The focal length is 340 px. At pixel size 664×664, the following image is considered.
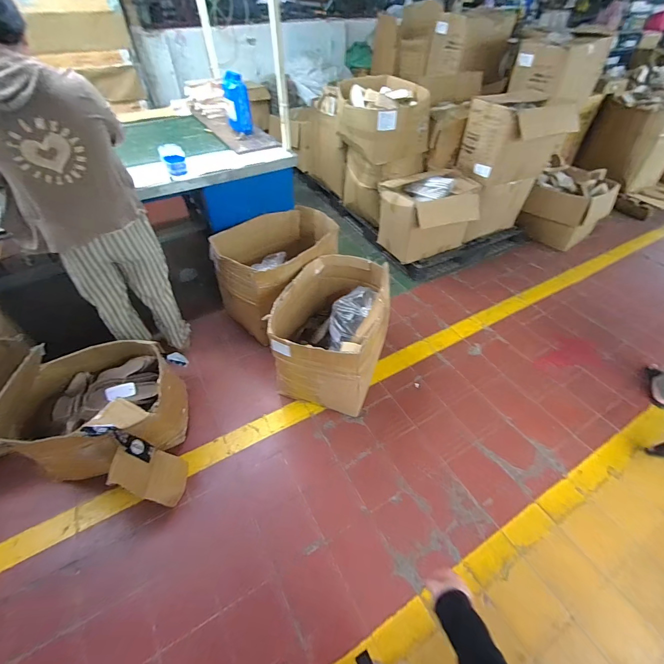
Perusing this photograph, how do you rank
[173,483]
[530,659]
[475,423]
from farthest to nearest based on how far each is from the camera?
1. [475,423]
2. [173,483]
3. [530,659]

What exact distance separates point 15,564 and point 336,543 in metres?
1.22

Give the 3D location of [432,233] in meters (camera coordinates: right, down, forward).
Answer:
(0.676, -0.663, 2.261)

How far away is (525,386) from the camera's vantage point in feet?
5.99

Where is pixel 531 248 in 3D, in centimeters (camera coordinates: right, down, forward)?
(149.4, -62.4, 251.3)

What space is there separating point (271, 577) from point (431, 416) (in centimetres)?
95.0

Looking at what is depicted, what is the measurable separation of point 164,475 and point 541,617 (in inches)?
57.30

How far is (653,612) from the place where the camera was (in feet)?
3.79

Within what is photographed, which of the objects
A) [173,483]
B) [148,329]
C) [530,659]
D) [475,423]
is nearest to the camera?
[530,659]

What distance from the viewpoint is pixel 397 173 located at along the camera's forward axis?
2253mm

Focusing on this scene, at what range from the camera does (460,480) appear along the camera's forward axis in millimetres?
1449

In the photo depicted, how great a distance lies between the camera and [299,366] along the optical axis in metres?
1.50

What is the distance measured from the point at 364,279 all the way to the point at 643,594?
1.64m

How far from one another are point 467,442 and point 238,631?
3.768 feet

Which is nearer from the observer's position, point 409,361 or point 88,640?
point 88,640

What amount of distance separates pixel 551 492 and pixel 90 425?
5.950 feet

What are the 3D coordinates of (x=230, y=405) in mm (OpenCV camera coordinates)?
(-514, 370, 1693)

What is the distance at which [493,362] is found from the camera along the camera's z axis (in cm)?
191.2

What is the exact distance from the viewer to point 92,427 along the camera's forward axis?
1149mm

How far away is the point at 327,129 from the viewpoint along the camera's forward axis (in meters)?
2.57

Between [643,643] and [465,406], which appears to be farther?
[465,406]

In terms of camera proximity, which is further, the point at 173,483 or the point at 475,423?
the point at 475,423

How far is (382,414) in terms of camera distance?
64.64 inches
